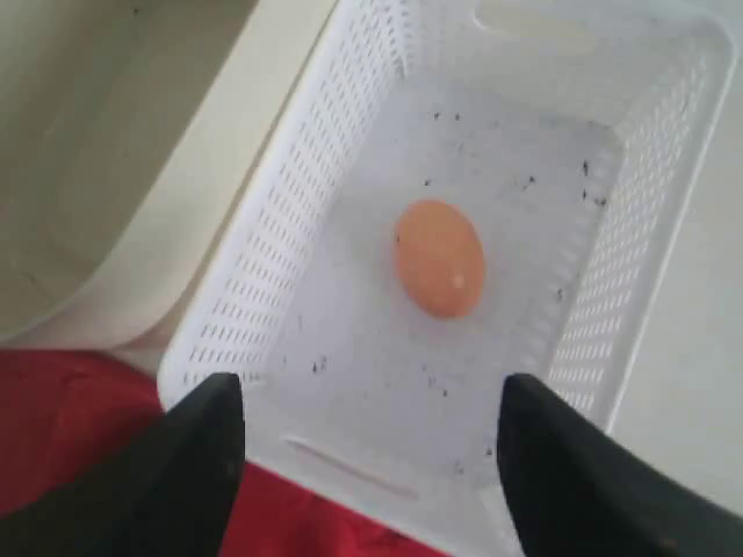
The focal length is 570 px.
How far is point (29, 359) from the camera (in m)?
0.286
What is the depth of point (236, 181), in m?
0.206
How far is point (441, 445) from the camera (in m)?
0.265
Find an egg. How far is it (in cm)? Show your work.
Location: (440, 259)
Edge pixels: (438, 201), (438, 317)
Apparent size = 317 − 201 = 116 px
Actual size ≈ 5.9 cm
Depth = focal length × actual size / apparent size = 570 × 5.9 / 116 = 29.0 cm
